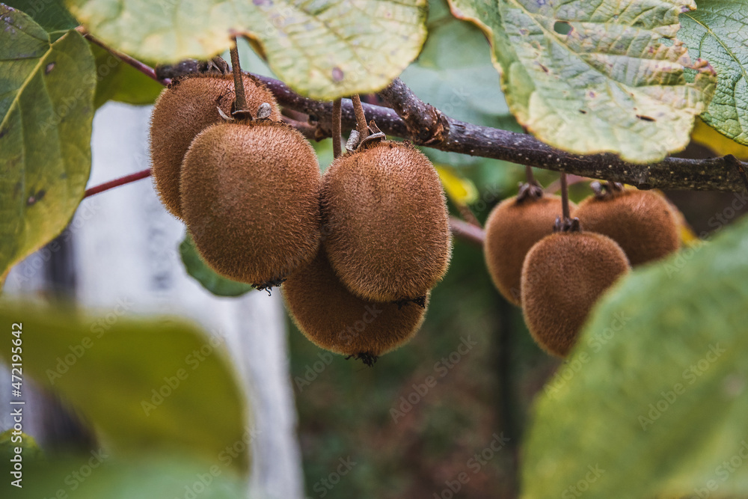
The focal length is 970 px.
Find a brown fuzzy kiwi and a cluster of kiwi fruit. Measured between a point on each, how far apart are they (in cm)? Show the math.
Brown fuzzy kiwi: pixel (253, 199), depth ≈ 37.5 cm
Cluster of kiwi fruit: pixel (303, 212), depth ≈ 38.8 cm
Gap across the image ≈ 1.9 cm
Depth gap = 38.8 - 37.5 = 1.3 cm
Total distance = sqrt(gap across the image^2 + depth gap^2) = sqrt(1.9^2 + 1.3^2) = 2.3 cm
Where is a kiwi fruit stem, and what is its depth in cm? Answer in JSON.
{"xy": [238, 80], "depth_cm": 39.1}
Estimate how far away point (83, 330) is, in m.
0.264
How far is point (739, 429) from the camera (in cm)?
24.6
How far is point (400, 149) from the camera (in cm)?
40.3
